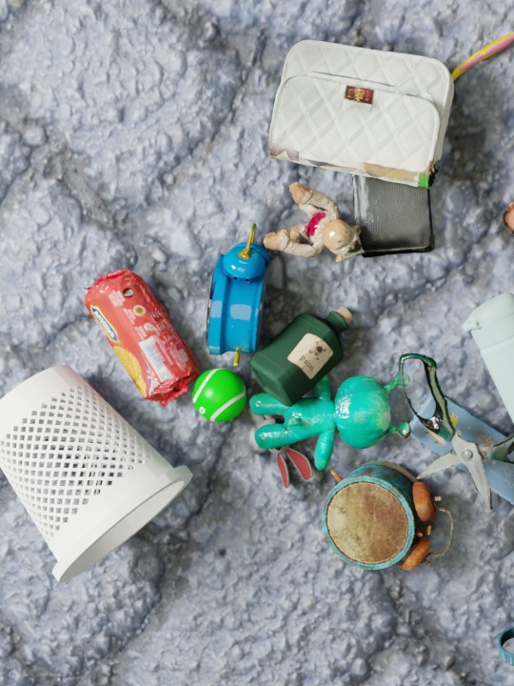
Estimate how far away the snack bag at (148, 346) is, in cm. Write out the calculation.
Opposite edges: (104, 274), (180, 395)
Actual size ≈ 17.3 cm
Size in the image = sqrt((180 - 104)^2 + (395 - 274)^2) = 143 px
Focal length ≈ 870 px
Depth = focal length * actual size / size in the image = 870 * 17.3 / 143 = 105.3 cm
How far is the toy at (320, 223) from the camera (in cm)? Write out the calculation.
Opposite edges: (263, 240), (361, 250)
Actual size ≈ 11.3 cm
Size in the image = sqrt((361 - 263)^2 + (250 - 240)^2) = 99 px
Depth = focal length * actual size / size in the image = 870 * 11.3 / 99 = 99.3 cm
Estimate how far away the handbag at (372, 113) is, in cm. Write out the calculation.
Opposite edges: (276, 93), (447, 127)
Actual size ≈ 19.2 cm
Size in the image = sqrt((447 - 276)^2 + (127 - 93)^2) = 174 px
Depth = focal length * actual size / size in the image = 870 * 19.2 / 174 = 96.0 cm
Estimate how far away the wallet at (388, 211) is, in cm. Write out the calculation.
Opposite edges: (353, 216), (431, 216)
Actual size ≈ 9.0 cm
Size in the image = 431 - 353 = 78 px
Depth = focal length * actual size / size in the image = 870 * 9.0 / 78 = 100.4 cm
